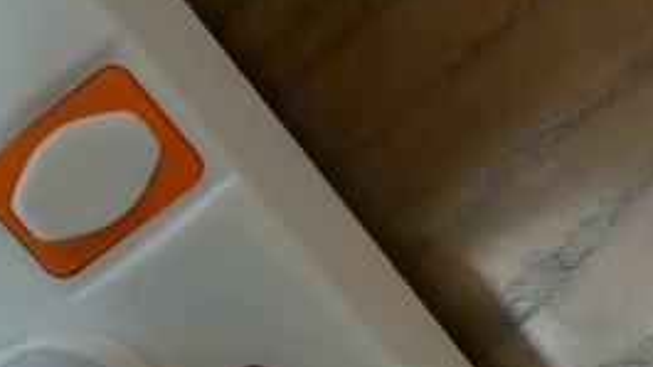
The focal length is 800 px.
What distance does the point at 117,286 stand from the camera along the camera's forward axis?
0.296 feet

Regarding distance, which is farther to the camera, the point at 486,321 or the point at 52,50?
the point at 486,321

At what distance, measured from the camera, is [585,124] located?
0.320 feet

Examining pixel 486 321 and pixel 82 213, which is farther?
pixel 486 321

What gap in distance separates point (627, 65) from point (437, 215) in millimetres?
30

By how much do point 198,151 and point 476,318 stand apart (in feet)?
0.16

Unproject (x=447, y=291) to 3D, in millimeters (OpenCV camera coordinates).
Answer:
(17, 15, 110)

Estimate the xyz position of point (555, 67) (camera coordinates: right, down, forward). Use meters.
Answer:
(0.027, -0.014, 0.096)

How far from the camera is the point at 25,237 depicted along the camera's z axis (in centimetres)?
8.9

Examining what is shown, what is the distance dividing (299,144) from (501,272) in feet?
0.11

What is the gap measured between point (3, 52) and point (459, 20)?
51mm

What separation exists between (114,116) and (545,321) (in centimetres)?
6.4

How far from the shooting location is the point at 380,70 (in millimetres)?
100

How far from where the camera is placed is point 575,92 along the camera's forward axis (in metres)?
0.10

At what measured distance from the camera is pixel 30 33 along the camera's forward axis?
8.3cm

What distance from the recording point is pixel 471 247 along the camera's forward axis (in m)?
0.11

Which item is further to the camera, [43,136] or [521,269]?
[521,269]

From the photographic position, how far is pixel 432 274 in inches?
4.32

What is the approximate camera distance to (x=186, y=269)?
9.0 cm

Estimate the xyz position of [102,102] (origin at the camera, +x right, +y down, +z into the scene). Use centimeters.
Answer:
(-2.4, -0.9, 8.6)
